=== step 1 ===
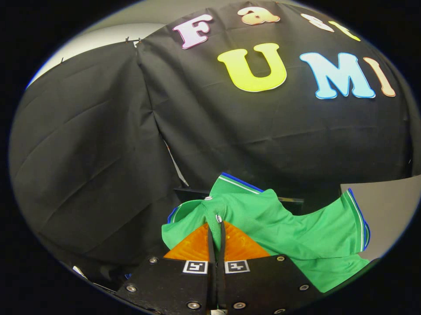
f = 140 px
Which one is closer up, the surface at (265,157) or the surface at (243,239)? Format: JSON {"answer": "surface at (243,239)"}
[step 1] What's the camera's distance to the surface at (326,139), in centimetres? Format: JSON {"answer_cm": 55.7}
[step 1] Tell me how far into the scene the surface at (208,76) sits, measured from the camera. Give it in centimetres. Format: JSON {"answer_cm": 64.0}
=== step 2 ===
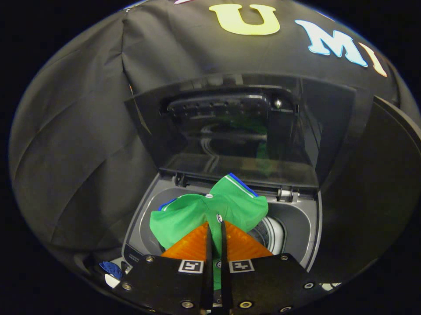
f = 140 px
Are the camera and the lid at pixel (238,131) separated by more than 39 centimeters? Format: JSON {"answer": false}
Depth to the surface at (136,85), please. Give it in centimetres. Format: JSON {"answer_cm": 52.8}
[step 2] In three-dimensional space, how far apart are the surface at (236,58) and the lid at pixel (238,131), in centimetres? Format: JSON {"answer_cm": 52.4}
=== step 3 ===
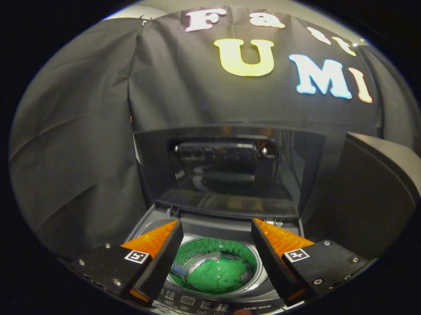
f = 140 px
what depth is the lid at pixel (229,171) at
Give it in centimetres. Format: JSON {"answer_cm": 25.4}
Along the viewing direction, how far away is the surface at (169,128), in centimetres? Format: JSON {"answer_cm": 24.6}
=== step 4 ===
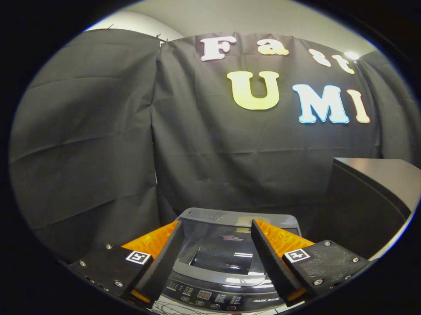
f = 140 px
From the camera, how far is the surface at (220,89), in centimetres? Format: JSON {"answer_cm": 76.5}
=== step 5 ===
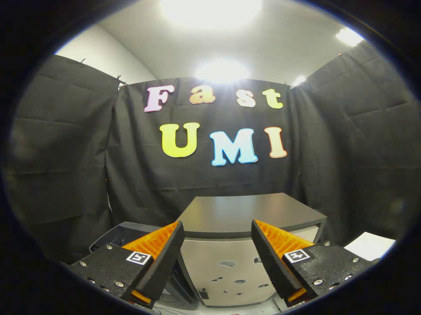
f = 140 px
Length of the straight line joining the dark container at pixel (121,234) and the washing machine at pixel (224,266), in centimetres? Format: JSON {"answer_cm": 54.4}
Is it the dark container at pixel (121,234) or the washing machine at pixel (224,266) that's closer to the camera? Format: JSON {"answer": "washing machine"}
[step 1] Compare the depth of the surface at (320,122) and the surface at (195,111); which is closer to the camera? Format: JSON {"answer": "surface at (320,122)"}
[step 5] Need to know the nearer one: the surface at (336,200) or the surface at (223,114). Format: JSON {"answer": "surface at (336,200)"}
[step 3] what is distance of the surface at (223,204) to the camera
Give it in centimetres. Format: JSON {"answer_cm": 28.2}
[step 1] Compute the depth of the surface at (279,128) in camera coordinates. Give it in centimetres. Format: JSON {"answer_cm": 65.3}
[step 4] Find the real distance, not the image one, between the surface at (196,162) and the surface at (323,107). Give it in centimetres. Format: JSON {"answer_cm": 88.4}
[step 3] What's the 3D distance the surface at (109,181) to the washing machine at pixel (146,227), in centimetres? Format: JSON {"answer_cm": 44.7}
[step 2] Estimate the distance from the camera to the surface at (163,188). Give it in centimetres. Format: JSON {"answer_cm": 30.8}
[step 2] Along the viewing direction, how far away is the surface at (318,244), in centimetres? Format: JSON {"answer_cm": 14.2}
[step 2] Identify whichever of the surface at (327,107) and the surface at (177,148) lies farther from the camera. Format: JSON {"answer": "surface at (177,148)"}
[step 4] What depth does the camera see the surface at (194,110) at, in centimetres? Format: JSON {"answer_cm": 78.0}
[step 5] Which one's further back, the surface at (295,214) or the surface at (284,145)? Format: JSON {"answer": "surface at (284,145)"}
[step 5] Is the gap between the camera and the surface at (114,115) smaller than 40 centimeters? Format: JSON {"answer": false}
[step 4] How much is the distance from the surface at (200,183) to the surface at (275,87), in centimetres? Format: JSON {"answer_cm": 81.7}
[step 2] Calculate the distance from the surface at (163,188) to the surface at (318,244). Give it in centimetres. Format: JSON {"answer_cm": 34.1}
